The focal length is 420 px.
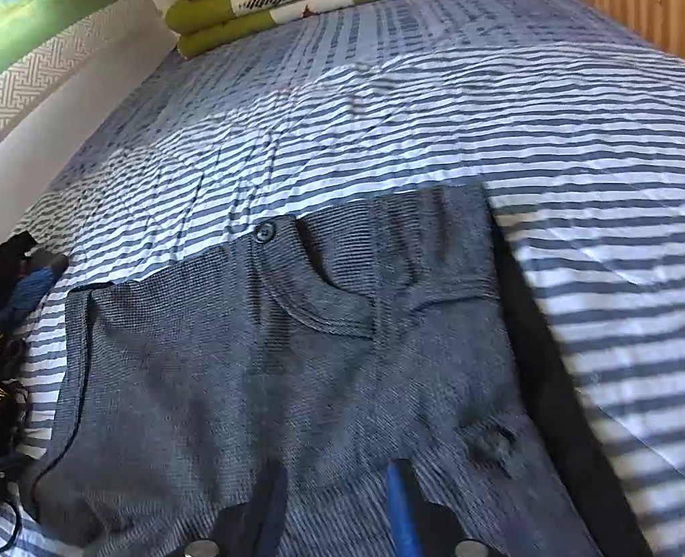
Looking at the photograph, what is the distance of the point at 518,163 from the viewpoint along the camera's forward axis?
32.7 centimetres

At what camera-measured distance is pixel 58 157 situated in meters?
0.87

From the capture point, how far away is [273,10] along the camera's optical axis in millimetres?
1008

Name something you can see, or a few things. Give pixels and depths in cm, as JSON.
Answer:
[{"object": "striped bed", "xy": [671, 275], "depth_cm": 22.0}, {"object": "trousers", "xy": [280, 369], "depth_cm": 24.8}]

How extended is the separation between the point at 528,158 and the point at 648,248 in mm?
132

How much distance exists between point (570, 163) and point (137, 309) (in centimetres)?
39.1

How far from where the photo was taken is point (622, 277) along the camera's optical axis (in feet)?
0.76

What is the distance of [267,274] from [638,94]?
1.514 feet

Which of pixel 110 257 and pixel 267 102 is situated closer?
pixel 110 257

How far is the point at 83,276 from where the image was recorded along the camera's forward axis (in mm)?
450

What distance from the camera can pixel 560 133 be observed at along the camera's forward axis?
0.34 metres

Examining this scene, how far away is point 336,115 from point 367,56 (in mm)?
243

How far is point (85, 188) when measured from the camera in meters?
0.66

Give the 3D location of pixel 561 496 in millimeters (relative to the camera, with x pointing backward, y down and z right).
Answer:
(-151, 94, 102)

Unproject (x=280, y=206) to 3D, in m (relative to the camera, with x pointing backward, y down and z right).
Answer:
(-0.384, -0.068, -0.057)

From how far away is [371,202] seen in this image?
0.29 m

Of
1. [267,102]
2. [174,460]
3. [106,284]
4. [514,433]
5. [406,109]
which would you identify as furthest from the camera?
[267,102]

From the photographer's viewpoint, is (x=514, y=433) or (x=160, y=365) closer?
(x=514, y=433)
